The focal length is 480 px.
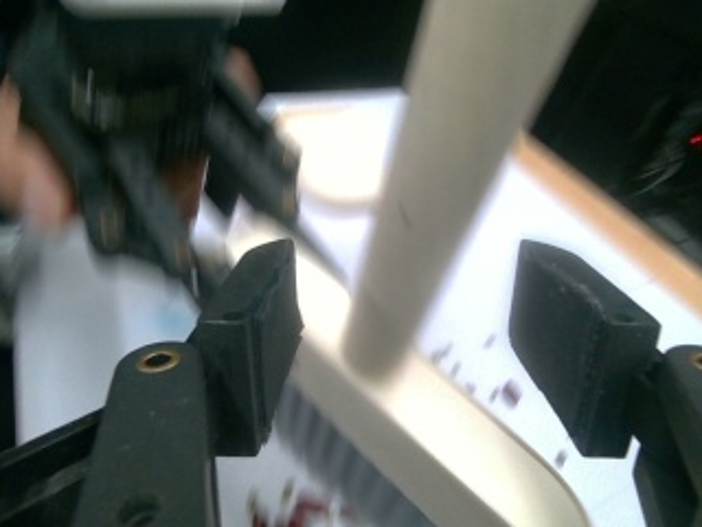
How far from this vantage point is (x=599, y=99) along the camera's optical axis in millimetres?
1540

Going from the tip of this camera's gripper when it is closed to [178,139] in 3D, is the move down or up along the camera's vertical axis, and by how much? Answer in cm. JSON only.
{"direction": "up", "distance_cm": 5.4}

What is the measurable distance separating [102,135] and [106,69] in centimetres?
2.2

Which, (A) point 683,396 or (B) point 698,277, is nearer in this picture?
(A) point 683,396

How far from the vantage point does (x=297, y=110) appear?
51.9 centimetres

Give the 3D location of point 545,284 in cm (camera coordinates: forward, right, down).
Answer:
(8.6, 3.6, 0.4)

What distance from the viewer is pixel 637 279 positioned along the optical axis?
0.415 m

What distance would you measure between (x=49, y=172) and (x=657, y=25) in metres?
1.733

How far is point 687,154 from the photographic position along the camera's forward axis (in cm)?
165.6

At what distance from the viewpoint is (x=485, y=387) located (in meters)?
0.307

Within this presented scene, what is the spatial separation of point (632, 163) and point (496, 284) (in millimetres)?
1654

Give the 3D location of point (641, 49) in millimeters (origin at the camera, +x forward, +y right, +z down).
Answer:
(1433, 900, -662)

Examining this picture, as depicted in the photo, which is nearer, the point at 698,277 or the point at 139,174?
the point at 139,174

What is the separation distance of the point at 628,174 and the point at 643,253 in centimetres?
152.5

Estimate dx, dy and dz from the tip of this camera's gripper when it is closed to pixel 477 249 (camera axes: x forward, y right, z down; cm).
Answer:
(29.7, 9.7, -1.9)

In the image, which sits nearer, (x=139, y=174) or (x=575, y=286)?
(x=575, y=286)

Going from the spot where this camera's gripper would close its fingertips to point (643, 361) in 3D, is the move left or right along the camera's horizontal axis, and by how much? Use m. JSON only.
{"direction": "right", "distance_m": 0.032}

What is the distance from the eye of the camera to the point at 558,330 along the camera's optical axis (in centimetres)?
8.3

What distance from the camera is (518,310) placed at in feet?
0.315

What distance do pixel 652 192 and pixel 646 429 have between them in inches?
81.18

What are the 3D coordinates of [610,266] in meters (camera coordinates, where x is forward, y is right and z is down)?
(0.422, 0.236, 0.003)

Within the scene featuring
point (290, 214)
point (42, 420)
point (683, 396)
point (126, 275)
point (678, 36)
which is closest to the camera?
point (683, 396)

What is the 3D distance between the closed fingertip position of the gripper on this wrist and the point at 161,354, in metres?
0.059

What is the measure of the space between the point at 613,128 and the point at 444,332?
5.277 ft

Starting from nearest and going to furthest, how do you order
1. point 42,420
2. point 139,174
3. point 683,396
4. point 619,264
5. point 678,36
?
point 683,396 → point 139,174 → point 42,420 → point 619,264 → point 678,36

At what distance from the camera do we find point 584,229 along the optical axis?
0.459m

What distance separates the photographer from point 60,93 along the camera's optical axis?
0.519 ft
